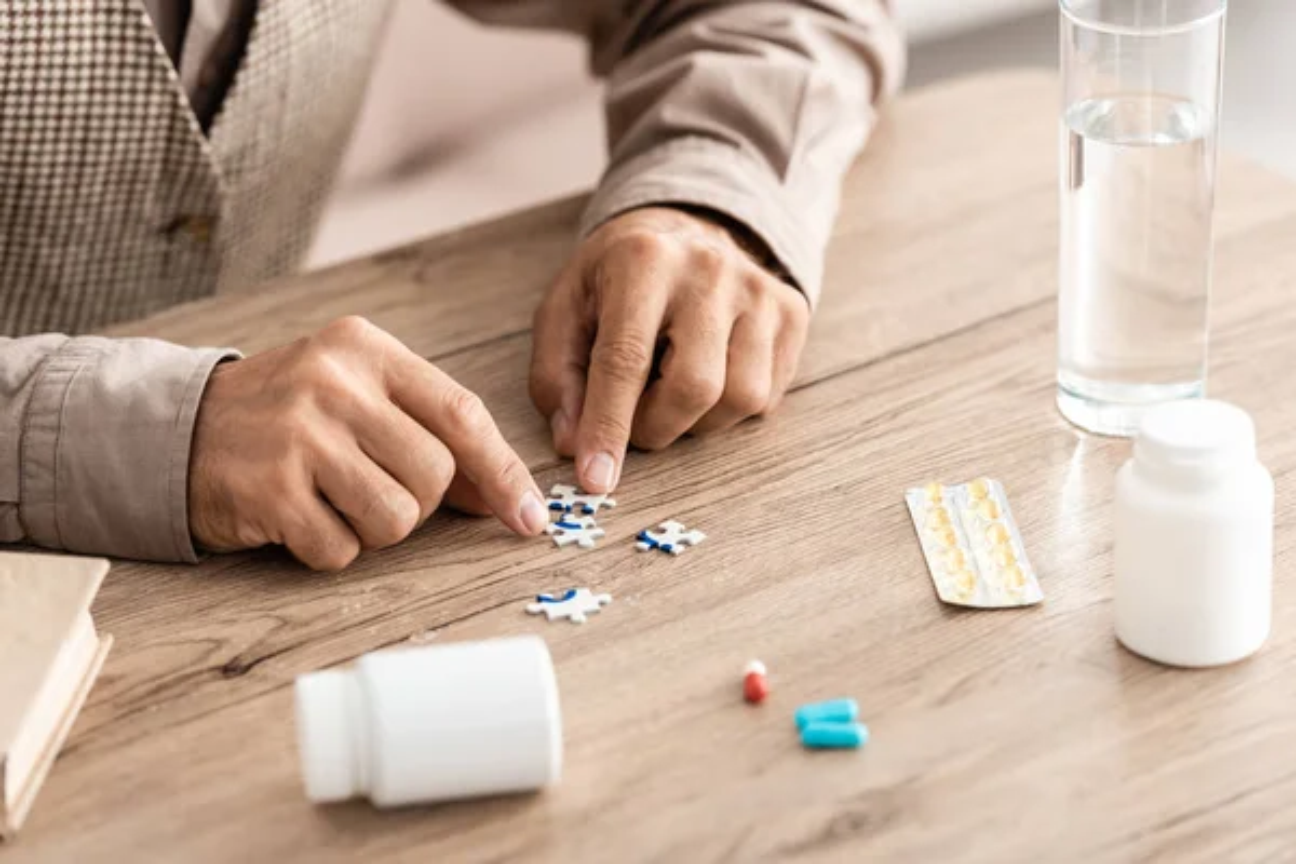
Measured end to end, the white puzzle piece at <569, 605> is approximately 0.027 m.
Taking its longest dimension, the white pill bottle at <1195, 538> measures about 0.081 m.
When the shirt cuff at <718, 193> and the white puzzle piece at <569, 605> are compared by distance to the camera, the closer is the white puzzle piece.
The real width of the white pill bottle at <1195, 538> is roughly 0.048 m.
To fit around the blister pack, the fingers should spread 0.033 m.
